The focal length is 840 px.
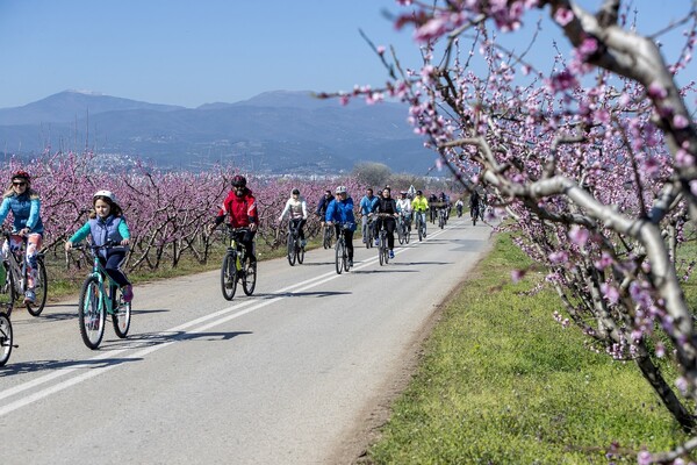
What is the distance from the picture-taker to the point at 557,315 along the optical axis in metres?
10.2

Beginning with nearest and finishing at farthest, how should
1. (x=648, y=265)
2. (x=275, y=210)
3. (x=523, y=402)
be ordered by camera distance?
(x=648, y=265), (x=523, y=402), (x=275, y=210)

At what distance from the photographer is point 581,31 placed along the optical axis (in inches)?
96.0

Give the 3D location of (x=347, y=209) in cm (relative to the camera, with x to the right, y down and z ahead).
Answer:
(-1, -57, 2111)

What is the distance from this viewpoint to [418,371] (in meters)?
9.09

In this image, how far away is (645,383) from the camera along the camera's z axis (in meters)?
8.62

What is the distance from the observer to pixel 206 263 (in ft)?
84.5

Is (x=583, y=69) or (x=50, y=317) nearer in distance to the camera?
(x=583, y=69)

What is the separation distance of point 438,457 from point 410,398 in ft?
6.36

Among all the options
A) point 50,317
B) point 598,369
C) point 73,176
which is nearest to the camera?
point 598,369

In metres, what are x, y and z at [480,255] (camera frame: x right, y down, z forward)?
(4.26, 0.73, 27.25)

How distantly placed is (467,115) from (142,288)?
1335cm

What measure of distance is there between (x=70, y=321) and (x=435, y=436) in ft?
25.3

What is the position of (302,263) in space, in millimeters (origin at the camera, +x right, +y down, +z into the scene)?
(-1300, 872, 23922)

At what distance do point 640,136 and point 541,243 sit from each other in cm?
610

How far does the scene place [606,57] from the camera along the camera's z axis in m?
2.42

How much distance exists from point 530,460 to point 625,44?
4.09 metres

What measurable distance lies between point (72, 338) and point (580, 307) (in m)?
6.35

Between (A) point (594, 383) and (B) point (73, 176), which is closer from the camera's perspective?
(A) point (594, 383)

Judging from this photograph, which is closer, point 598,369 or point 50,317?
point 598,369

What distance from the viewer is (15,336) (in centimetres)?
1109

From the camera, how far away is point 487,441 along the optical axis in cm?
626

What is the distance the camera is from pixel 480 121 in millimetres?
3682
